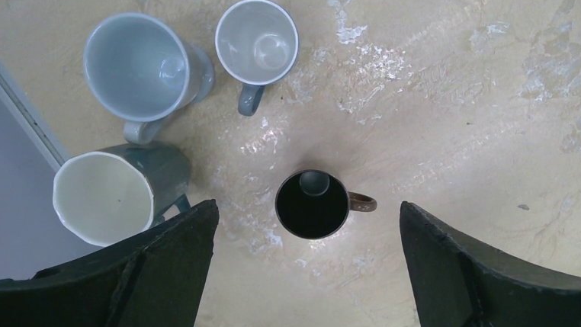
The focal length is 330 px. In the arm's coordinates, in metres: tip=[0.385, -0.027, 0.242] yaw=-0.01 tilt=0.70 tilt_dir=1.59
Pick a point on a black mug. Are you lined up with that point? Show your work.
Black mug: pixel (315, 201)
Going straight down, the gripper lands at: (321, 147)
Gap right in the picture ≈ -0.005 m
Gap up in the picture ≈ -0.057 m
Picture right, in the arm's axes = (cos(yaw), sin(yaw)) = (cos(-0.01), sin(-0.01)) = (1.000, -0.010)
Picture up, in the arm's axes = (-sin(yaw), cos(yaw)) = (0.010, 1.000)
Move = gap right · picture right + gap up · picture up = -0.005 · (1.000, -0.010) + (-0.057) · (0.010, 1.000) = (-0.006, -0.057) m
Target = tip + move = (0.385, -0.027) + (-0.006, -0.057) = (0.379, -0.084) m
Distance to move = √((-0.006)² + (-0.057)²) = 0.057 m
Lined up (within 0.02 m)? 0.057 ≥ 0.02, so no
